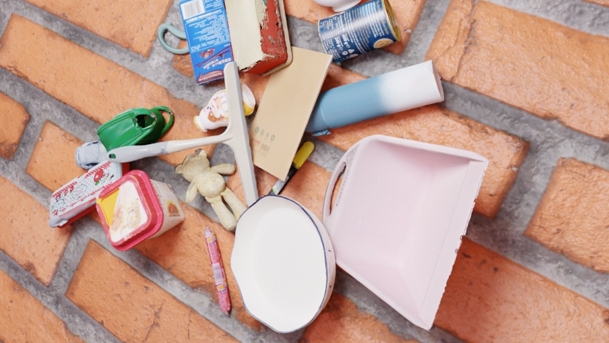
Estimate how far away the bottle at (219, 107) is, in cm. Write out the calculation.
Edges: (194, 122), (253, 94)
True span ≈ 11.3 cm
Apparent span = √((253 − 194)² + (122 − 94)²) = 65 px
Focal length ≈ 620 px
Depth = focal length × true span ÷ apparent span = 620 × 11.3 ÷ 65 = 107.8 cm
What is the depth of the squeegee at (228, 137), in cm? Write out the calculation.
Edges: (108, 153), (252, 153)
True span ≈ 23.7 cm
Apparent span = 252 − 108 = 144 px
Depth = focal length × true span ÷ apparent span = 620 × 23.7 ÷ 144 = 102.0 cm
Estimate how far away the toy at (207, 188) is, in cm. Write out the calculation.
Edges: (179, 164), (245, 209)
True span ≈ 13.8 cm
Apparent span = √((245 − 179)² + (209 − 164)²) = 80 px
Depth = focal length × true span ÷ apparent span = 620 × 13.8 ÷ 80 = 107.0 cm
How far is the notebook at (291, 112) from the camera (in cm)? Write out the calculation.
Edges: (308, 49), (261, 169)
True span ≈ 20.9 cm
Apparent span = √((308 − 261)² + (169 − 49)²) = 129 px
Depth = focal length × true span ÷ apparent span = 620 × 20.9 ÷ 129 = 100.4 cm
